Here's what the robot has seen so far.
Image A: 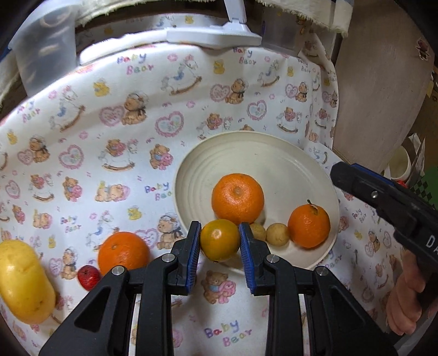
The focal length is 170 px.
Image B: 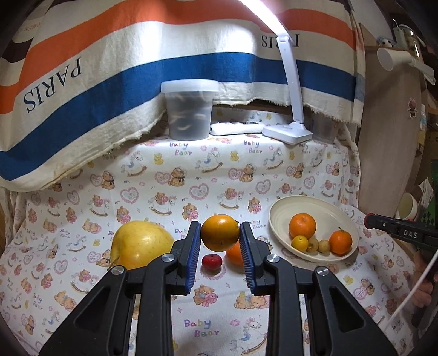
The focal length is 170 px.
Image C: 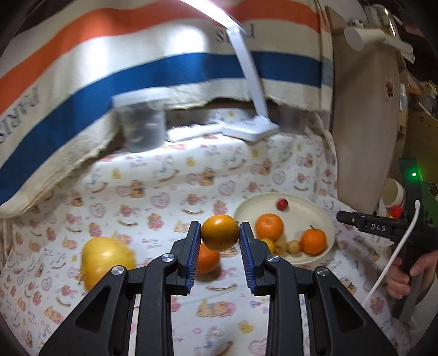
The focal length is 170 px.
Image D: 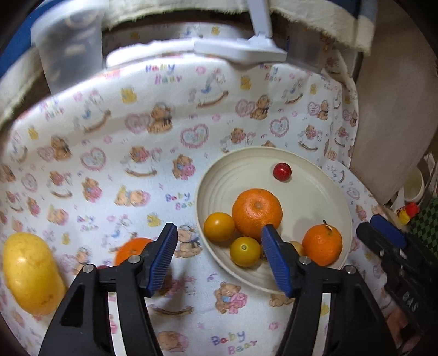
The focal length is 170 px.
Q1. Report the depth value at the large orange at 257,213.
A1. That's 14.5 centimeters.

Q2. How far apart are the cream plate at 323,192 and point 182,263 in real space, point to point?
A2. About 20.4 centimeters, straight-line.

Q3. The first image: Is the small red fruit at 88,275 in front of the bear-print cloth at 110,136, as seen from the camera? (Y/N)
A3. Y.

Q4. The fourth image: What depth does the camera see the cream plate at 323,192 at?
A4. About 20.6 centimeters from the camera.

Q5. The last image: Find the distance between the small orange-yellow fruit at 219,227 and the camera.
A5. Somewhere near 14.3 centimeters.

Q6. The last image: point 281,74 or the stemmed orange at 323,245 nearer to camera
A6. The stemmed orange at 323,245 is closer.

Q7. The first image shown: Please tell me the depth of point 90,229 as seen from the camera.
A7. I'd estimate 14.7 centimeters.

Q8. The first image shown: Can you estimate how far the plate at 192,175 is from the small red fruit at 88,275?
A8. Straight line: 15.5 centimeters.

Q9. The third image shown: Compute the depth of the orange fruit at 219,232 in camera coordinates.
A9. Maybe 10.9 centimeters.

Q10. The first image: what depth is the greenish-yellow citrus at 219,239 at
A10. Maybe 10.3 centimeters.

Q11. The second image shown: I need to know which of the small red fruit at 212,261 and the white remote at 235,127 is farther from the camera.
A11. The white remote, it's more distant.

